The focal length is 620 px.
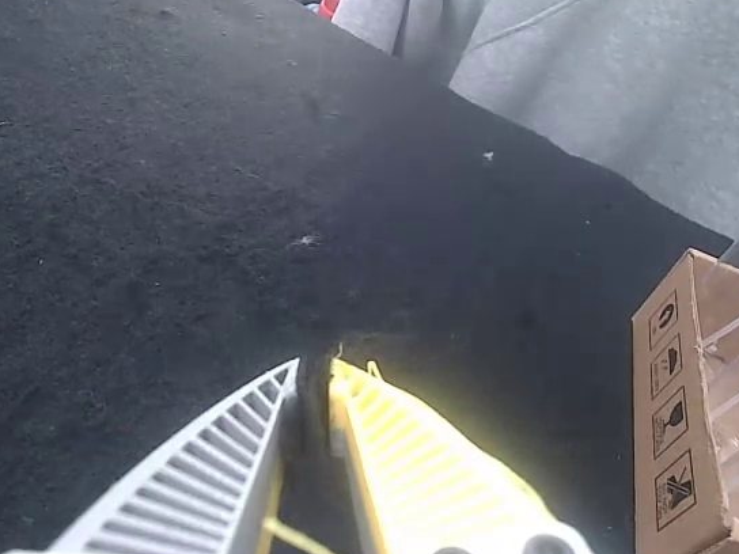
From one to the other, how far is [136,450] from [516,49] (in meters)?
0.548

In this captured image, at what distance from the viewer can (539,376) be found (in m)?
0.269

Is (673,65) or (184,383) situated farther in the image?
(673,65)

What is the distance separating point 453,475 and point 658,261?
300mm

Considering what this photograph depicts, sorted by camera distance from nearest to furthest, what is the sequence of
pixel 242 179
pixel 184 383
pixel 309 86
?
1. pixel 184 383
2. pixel 242 179
3. pixel 309 86

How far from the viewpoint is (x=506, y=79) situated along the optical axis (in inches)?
24.77

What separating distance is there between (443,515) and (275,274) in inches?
7.21

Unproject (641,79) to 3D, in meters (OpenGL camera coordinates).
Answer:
(0.259, 0.188, -0.586)

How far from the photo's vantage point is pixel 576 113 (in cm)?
62.4

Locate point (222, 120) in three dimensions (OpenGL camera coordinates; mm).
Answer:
(-77, 82, -320)

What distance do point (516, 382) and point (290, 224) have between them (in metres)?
0.122

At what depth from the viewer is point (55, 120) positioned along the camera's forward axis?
0.284 meters

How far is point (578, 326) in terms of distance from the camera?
29.7 cm

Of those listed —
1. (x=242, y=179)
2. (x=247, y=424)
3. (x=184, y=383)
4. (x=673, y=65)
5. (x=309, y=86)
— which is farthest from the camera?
(x=673, y=65)

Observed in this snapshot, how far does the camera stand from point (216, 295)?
0.246 m

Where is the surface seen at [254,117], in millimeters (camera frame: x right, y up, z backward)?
(-62, 86, -330)

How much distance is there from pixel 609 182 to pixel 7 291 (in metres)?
0.338

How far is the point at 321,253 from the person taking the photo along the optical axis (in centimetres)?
27.8

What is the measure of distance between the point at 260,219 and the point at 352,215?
0.047 metres

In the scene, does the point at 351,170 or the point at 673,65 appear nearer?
the point at 351,170

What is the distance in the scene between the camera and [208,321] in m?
0.236

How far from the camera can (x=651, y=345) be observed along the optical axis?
0.283 m

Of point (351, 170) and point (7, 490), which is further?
point (351, 170)
